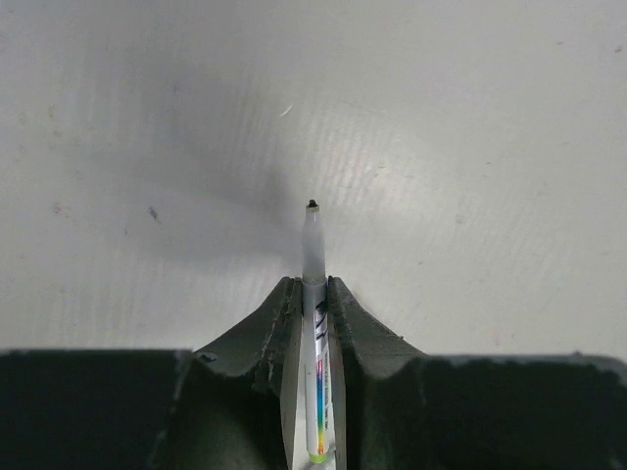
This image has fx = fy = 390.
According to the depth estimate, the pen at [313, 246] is 136 mm from the camera.
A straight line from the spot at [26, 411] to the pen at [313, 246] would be 108 mm long.
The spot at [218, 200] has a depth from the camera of 156 mm.
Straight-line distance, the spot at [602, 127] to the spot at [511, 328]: 109 mm.
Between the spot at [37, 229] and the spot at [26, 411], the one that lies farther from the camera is the spot at [37, 229].
